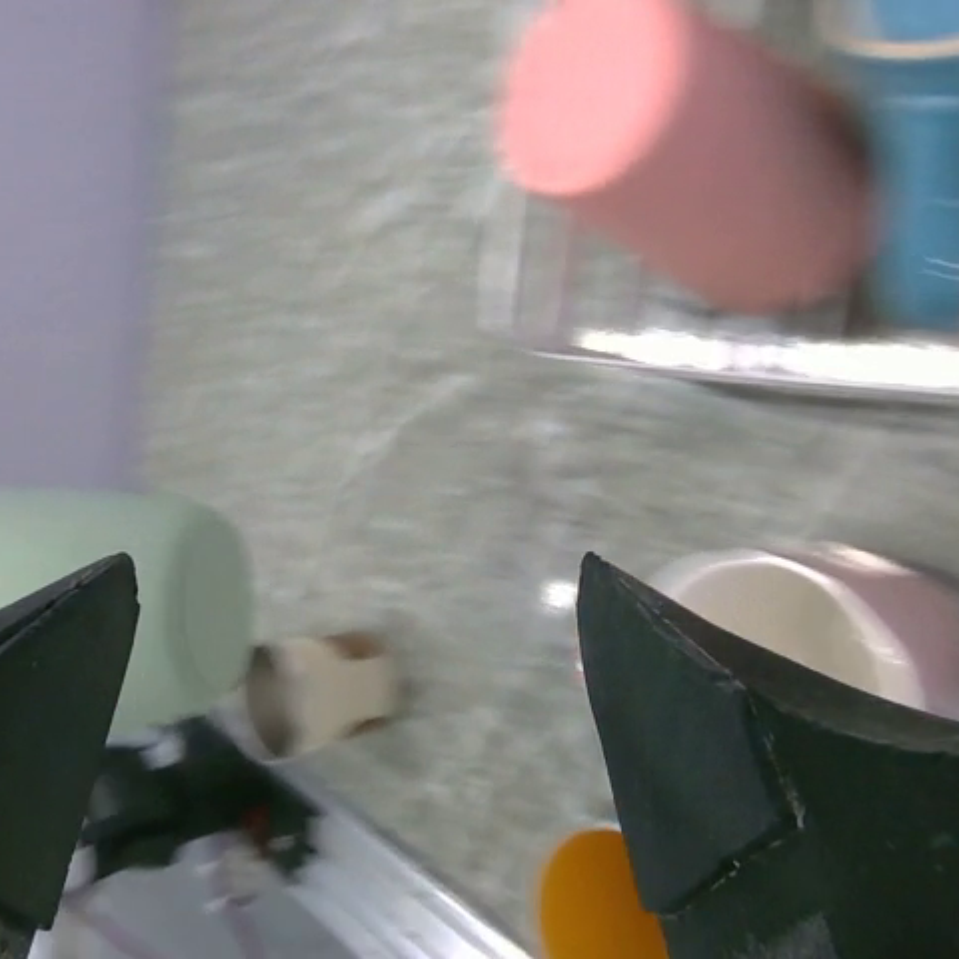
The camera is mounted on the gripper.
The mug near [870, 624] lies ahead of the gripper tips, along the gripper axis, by 0.028 m.
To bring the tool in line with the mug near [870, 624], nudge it right.
